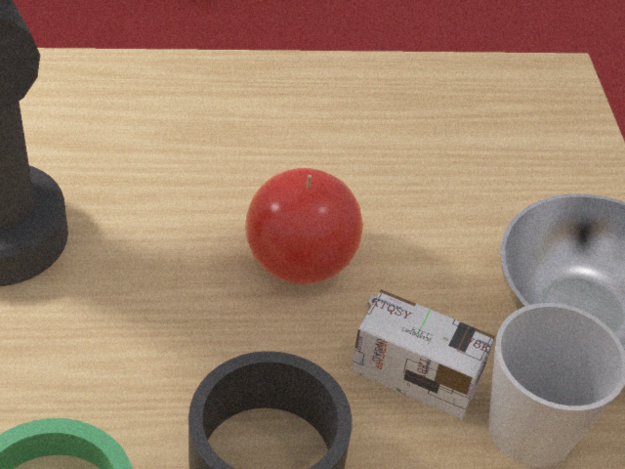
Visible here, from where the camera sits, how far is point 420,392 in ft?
2.21

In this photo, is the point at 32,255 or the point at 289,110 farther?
the point at 289,110

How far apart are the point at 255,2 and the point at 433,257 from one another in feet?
5.10

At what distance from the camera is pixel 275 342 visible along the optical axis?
703mm

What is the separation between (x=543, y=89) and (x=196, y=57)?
0.29 meters

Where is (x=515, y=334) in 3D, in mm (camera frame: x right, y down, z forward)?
(120, 59, 644)

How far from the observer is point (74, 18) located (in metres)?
2.14

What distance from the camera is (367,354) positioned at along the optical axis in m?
0.67

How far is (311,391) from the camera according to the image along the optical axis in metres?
0.64

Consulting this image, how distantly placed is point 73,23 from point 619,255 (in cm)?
159.0

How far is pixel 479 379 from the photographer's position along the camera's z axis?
0.69 metres

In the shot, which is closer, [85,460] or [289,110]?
[85,460]

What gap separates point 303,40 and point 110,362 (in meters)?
1.54

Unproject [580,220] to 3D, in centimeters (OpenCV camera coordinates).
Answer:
(18.7, -1.0, 75.8)

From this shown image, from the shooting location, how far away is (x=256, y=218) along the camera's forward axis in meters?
0.70

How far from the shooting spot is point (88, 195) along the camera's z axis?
779 mm

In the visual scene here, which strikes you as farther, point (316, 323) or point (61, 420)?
point (316, 323)
